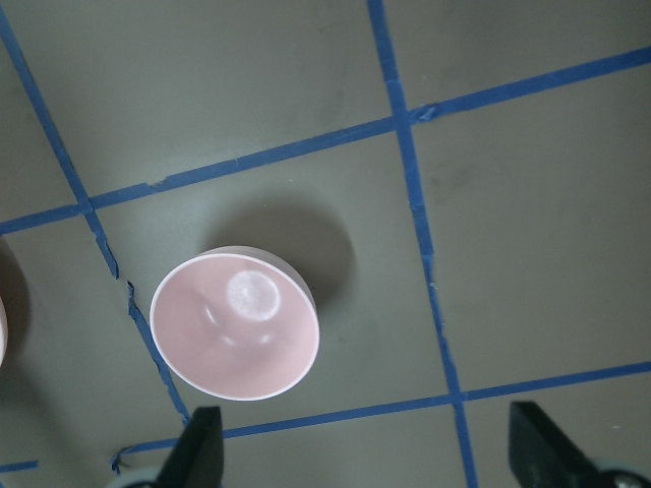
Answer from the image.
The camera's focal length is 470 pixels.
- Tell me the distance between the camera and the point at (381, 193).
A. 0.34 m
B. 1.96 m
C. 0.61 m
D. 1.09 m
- A.
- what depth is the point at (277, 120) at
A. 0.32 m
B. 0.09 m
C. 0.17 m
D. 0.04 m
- A.
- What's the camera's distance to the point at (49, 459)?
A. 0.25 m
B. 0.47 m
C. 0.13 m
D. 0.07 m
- B.
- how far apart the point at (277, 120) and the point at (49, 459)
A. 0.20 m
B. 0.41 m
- B.
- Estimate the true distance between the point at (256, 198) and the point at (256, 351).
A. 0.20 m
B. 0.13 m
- B.
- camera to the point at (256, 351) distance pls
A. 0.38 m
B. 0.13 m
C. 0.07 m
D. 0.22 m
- A.
